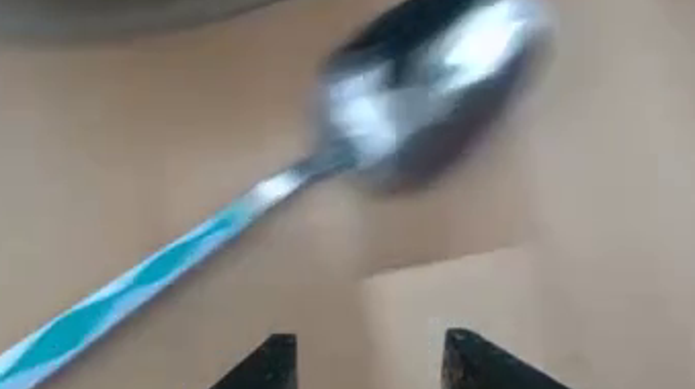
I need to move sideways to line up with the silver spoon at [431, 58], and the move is 0.022 meters to the right.
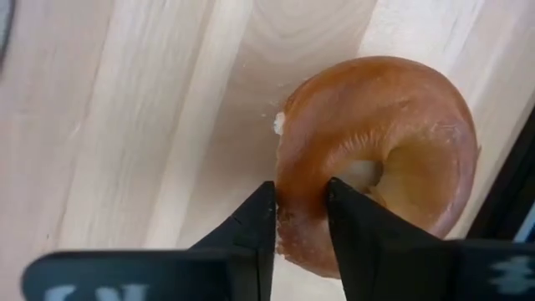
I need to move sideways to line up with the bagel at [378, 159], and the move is 0.033 meters to the right.
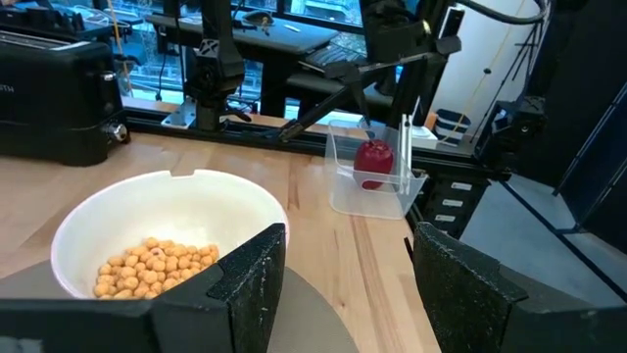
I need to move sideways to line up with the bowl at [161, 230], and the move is 0.175 meters to the left.
